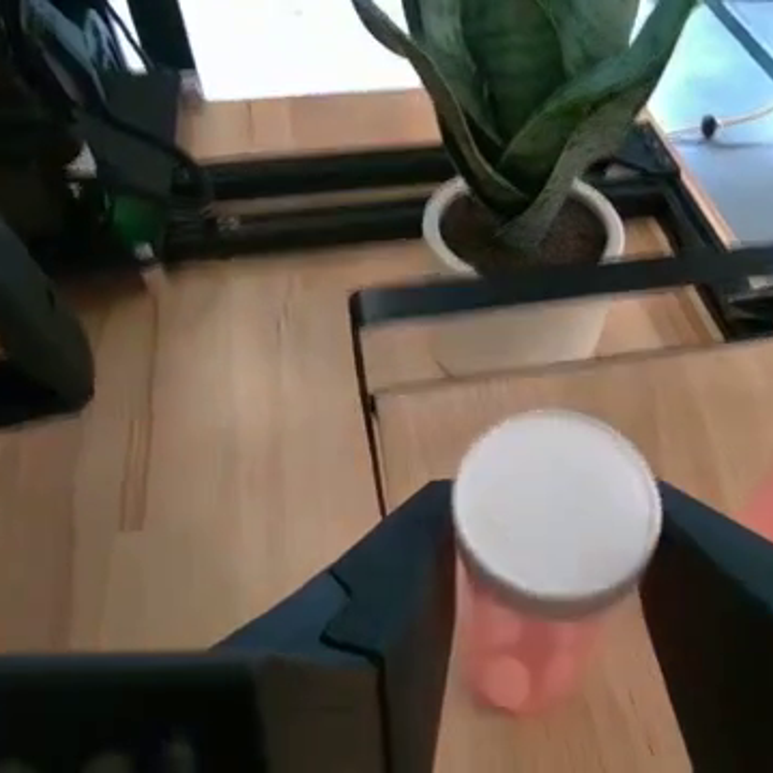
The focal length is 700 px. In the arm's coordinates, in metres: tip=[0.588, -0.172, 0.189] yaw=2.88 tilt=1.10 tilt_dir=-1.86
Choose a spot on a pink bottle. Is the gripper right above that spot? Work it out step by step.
Pink bottle: at (557, 497)
Going straight down, the gripper lands at: (555, 506)
Error right in the image ≈ -0.003 m
Error up in the image ≈ -0.011 m
Image right, in the arm's axes = (cos(yaw), sin(yaw)) = (cos(2.88), sin(2.88)) = (-0.966, 0.259)
Image up, in the arm's axes = (-sin(yaw), cos(yaw)) = (-0.259, -0.966)
Move = error right × image right + error up × image up = -0.003 × (-0.966, 0.259) + (-0.011) × (-0.259, -0.966) = (0.006, 0.010) m
Target = tip + move = (0.588, -0.172) + (0.006, 0.010) = (0.594, -0.162) m
Length of the move = √(0.006² + 0.010²) = 0.012 m
Lined up (within 0.02 m)? 0.012 < 0.02, so yes
